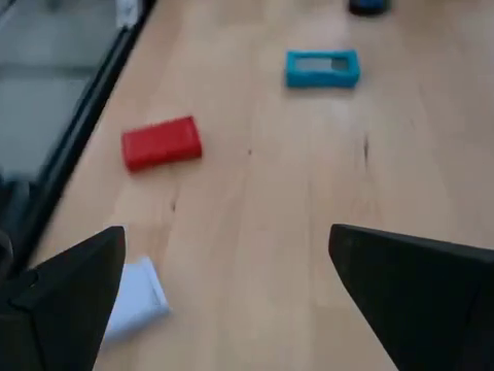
How big is the gap between the gripper tips and the red block? (Unit: mm)
166 millimeters
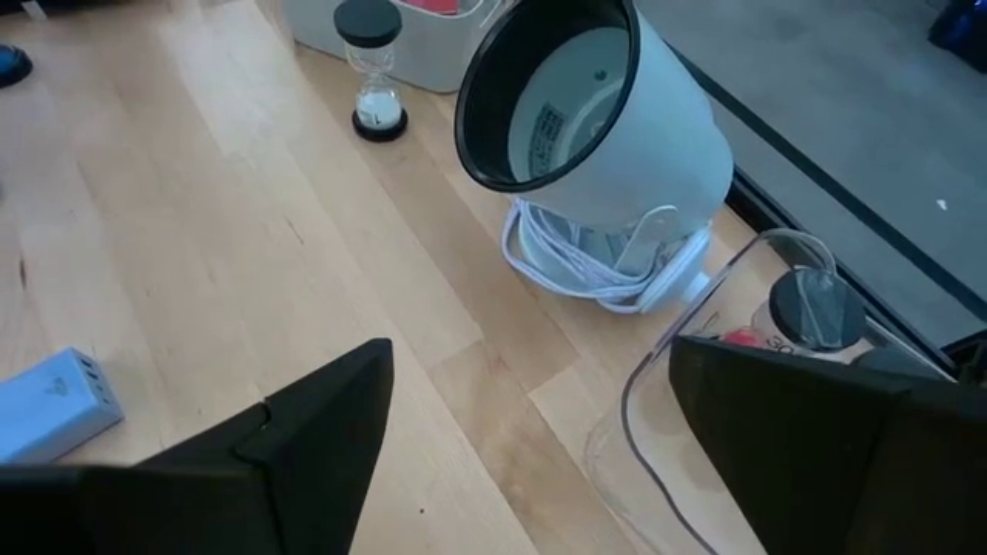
How big is the gap between the gripper tips and the dark round cap @ (378, 31)? (Unit: mm)
306 millimeters
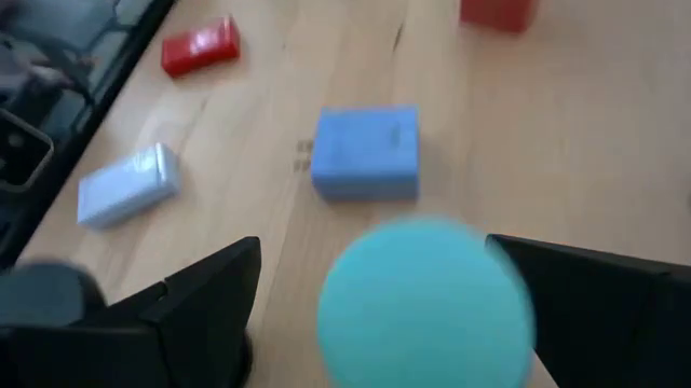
How big is the gap between the gripper tips and the pale-blue plug block @ (365, 151)? (Unit: mm)
82 millimeters
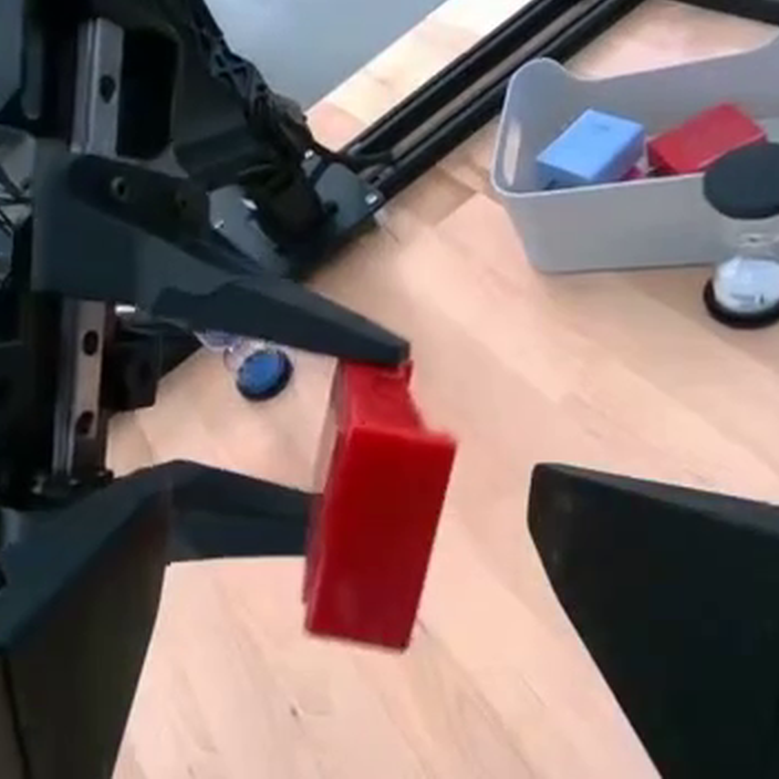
How big is the gap between the gripper tips and the hourglass @ (760, 178)? (Unit: mm)
349 millimeters
